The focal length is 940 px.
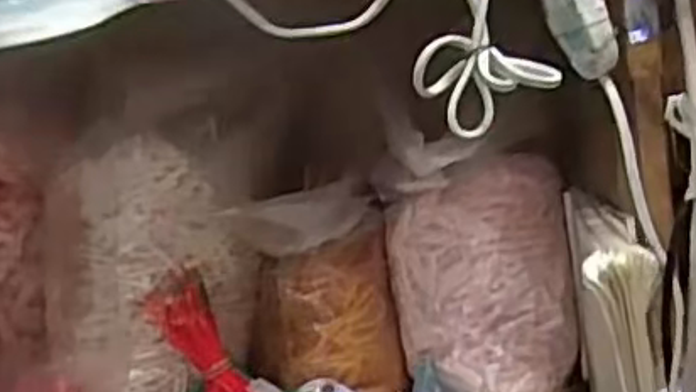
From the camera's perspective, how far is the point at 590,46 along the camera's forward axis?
0.414 meters

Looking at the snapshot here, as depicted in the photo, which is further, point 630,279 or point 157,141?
point 157,141

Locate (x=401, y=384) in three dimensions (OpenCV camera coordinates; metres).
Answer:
(0.032, 0.112, 0.550)

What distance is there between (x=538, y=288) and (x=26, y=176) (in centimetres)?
31.1

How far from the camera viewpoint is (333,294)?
0.544 m

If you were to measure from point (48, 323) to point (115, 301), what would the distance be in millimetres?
55

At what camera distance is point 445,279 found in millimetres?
532

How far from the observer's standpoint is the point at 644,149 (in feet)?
1.460

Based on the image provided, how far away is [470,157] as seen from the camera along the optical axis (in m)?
0.509

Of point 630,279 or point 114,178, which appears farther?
point 114,178

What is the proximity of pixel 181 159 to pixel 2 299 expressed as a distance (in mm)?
141

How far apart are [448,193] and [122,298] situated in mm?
190

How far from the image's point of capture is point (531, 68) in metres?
0.404

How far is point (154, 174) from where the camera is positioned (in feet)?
1.733

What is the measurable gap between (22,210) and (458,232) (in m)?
0.262

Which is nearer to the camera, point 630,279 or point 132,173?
point 630,279

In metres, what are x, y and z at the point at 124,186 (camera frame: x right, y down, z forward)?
(-0.122, -0.004, 0.531)

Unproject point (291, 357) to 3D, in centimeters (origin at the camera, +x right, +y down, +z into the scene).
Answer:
(-3.3, 9.4, 54.5)

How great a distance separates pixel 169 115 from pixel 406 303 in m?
0.171

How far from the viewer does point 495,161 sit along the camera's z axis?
522mm

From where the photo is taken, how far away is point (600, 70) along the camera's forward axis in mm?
418
